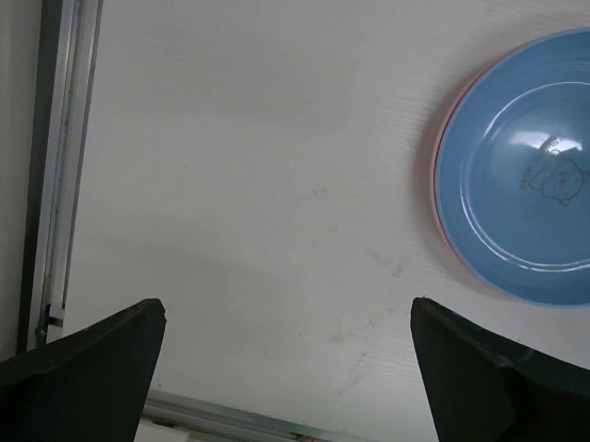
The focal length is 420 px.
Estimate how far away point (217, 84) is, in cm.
33.3
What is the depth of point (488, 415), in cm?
9.0
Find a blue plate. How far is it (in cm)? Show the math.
Pixel: (537, 169)
Edges: (536, 41), (536, 301)
Apparent span = 301 − 41 = 260 px
Actual span ≈ 18.9 cm
Depth = focal length × actual span ÷ apparent span = 420 × 18.9 ÷ 260 = 30.5 cm
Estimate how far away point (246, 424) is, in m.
0.39
